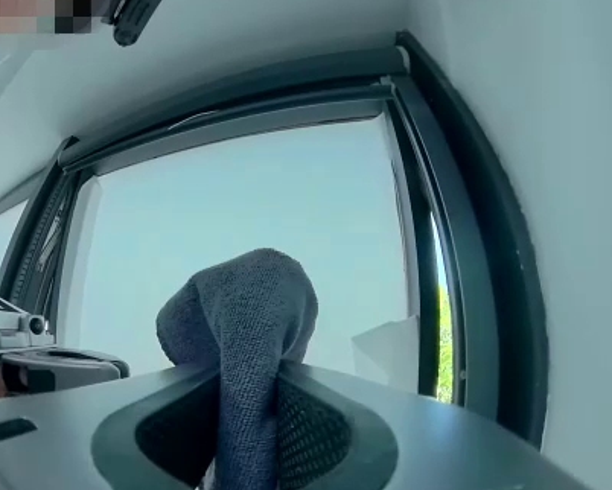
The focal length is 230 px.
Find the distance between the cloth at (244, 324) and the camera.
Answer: 3.5 in
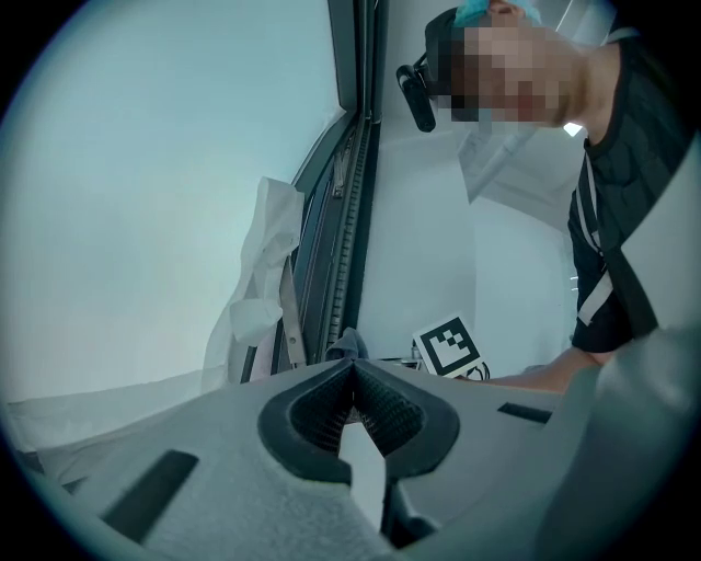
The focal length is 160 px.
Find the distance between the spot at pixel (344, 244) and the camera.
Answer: 11.6 in
